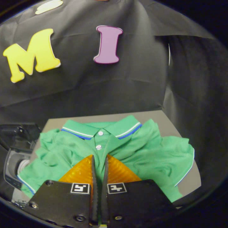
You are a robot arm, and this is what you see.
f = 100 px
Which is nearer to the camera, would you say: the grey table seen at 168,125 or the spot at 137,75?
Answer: the grey table seen at 168,125
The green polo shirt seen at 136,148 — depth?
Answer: about 16.6 centimeters
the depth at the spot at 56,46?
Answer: about 35.5 centimeters
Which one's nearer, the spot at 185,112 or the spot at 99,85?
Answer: the spot at 185,112
